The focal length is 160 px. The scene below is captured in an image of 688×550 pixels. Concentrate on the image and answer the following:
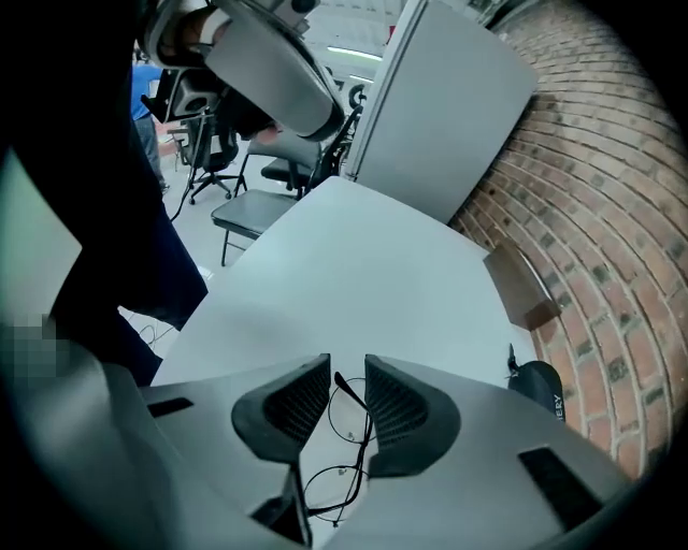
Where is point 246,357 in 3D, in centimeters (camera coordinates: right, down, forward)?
(-8.3, 6.7, 11.2)

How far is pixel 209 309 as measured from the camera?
12.2 cm

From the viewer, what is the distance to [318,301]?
0.544ft

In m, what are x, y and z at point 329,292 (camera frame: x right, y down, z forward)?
(-0.020, 0.019, 0.177)

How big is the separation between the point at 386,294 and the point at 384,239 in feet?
0.393

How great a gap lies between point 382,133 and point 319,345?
71.3 centimetres

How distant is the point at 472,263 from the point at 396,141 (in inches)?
20.64

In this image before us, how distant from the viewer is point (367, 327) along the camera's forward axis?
163mm

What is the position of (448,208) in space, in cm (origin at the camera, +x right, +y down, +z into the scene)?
(46.7, -30.9, 64.6)

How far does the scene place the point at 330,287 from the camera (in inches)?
7.13

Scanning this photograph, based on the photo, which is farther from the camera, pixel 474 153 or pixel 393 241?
pixel 474 153

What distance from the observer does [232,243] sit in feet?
3.282

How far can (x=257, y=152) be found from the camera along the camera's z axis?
712 mm

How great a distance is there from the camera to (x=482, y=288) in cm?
28.9

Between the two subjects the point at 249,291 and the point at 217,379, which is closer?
the point at 217,379

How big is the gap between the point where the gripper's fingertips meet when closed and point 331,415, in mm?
57

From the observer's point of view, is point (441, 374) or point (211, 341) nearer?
point (211, 341)

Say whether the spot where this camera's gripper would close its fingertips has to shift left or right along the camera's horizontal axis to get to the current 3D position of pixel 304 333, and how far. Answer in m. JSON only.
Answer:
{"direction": "left", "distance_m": 0.032}

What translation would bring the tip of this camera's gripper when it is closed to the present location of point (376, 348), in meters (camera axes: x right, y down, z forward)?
(0.036, 0.019, 0.045)

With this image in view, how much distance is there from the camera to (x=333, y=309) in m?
0.165

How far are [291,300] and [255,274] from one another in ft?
0.168

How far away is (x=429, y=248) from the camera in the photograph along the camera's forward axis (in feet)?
1.019

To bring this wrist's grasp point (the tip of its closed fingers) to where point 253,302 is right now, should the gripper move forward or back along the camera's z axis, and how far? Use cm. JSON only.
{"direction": "forward", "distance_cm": 3.6}

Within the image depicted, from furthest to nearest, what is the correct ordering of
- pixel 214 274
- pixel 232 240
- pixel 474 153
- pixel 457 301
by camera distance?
1. pixel 232 240
2. pixel 214 274
3. pixel 474 153
4. pixel 457 301

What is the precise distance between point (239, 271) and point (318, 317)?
101 mm

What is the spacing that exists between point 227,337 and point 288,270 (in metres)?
0.094

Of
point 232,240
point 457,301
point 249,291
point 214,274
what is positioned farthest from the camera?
point 232,240
